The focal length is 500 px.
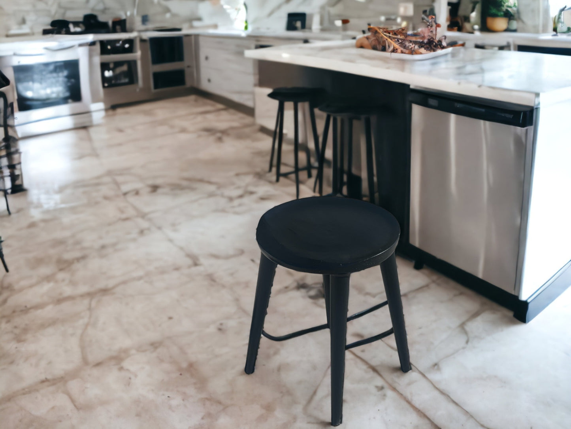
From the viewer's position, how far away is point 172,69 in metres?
6.12

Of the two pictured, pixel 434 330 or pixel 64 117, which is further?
pixel 64 117

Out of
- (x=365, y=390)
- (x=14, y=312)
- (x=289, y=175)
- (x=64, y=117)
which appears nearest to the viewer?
(x=365, y=390)

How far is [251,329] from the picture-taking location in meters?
1.63

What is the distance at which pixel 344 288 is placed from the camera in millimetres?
1354

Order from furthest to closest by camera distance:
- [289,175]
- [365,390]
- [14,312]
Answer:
1. [289,175]
2. [14,312]
3. [365,390]

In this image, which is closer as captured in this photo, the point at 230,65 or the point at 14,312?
the point at 14,312

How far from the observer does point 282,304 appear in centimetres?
217

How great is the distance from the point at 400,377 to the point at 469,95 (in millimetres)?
1039

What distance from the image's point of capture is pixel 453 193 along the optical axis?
2076 millimetres

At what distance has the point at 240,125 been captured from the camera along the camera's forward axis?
5.04m

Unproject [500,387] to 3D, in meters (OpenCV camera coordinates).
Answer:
(0.72, 0.58, 1.67)

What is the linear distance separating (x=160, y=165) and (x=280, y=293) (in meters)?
2.09

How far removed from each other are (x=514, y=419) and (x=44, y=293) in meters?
1.98

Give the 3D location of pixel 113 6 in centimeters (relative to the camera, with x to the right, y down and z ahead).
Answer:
(-205, -247, 595)

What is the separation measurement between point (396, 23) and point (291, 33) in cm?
95

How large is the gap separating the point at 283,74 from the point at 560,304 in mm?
2282

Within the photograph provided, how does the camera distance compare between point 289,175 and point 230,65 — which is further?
point 230,65

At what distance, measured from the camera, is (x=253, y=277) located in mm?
2379

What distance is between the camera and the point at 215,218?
3.01m

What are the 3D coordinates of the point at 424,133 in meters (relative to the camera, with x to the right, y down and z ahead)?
(0.60, -0.34, 2.14)

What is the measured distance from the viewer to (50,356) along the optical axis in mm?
1885

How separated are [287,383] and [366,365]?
0.29 metres
